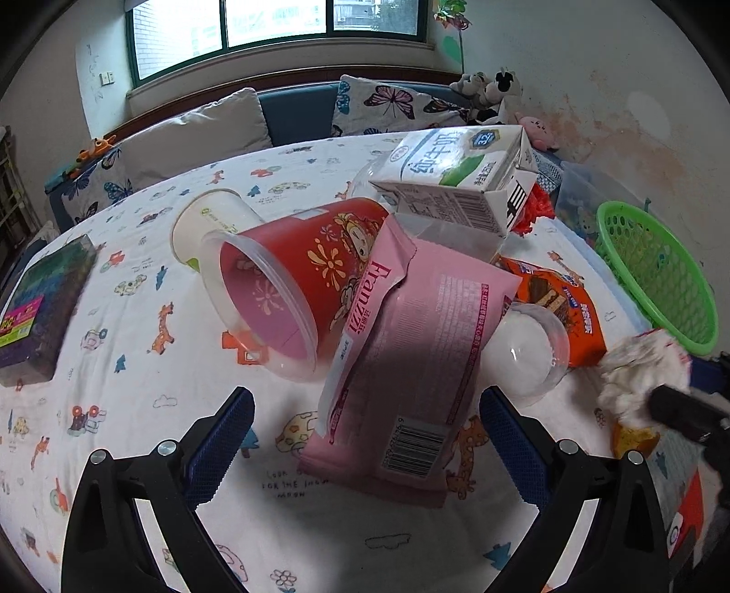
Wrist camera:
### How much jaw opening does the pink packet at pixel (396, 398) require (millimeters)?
56 mm

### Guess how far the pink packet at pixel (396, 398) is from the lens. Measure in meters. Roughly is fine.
Around 0.11 m.

